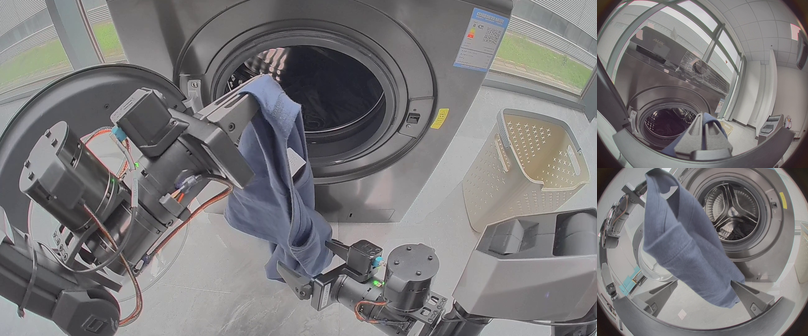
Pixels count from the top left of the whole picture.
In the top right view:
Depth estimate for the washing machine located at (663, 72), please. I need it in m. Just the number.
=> 0.164
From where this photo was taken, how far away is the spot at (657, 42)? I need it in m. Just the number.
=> 0.132
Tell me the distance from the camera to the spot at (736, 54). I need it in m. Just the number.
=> 1.980
